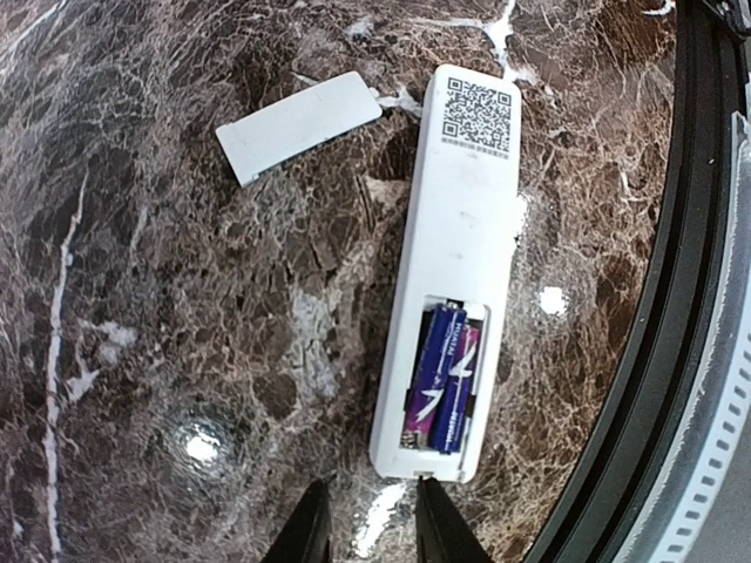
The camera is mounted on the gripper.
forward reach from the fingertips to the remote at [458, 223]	6.2 cm
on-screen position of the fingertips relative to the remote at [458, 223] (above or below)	below
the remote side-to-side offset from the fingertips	right by 2.7 cm
